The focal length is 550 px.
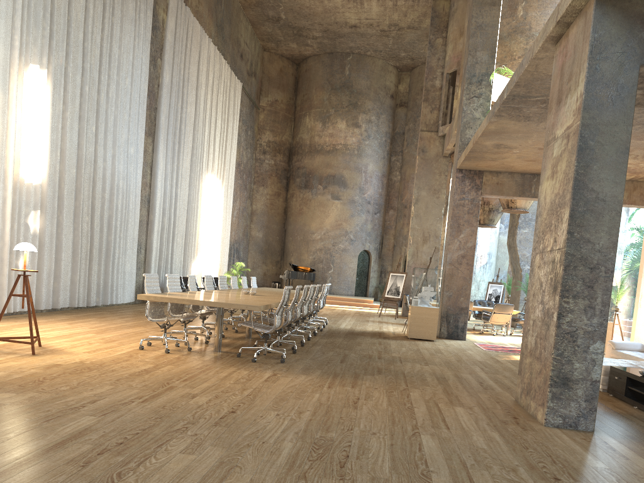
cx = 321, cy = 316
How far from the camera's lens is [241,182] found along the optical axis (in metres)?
24.4

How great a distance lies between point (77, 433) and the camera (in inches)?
146

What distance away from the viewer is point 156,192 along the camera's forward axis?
600 inches

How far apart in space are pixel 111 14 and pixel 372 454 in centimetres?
1225

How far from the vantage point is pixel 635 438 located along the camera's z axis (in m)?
4.92

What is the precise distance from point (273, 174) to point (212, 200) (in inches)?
312

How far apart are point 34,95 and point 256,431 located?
28.4ft

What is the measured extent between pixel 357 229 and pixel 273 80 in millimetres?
8244

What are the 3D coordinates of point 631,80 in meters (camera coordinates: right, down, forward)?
(2.69, -2.06, 4.81)

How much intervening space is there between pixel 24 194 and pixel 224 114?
12.3 meters

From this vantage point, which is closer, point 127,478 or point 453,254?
point 127,478

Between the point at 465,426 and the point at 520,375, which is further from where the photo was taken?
the point at 520,375

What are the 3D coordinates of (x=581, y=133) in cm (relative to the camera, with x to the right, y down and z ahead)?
(229, -162, 488)

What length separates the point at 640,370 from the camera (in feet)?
21.2

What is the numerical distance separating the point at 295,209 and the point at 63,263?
56.0 feet

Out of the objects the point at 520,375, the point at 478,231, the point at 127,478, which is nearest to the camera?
the point at 127,478

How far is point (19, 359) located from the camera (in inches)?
238

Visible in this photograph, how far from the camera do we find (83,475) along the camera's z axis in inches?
119

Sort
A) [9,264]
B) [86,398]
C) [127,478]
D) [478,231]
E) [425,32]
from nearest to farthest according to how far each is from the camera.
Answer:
[127,478] < [86,398] < [9,264] < [425,32] < [478,231]

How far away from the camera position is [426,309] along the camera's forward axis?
11.8m

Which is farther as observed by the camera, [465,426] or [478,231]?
[478,231]

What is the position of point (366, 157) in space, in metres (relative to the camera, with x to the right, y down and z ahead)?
(2.13, -7.52, 26.20)

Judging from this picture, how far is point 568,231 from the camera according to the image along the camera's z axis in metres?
4.95
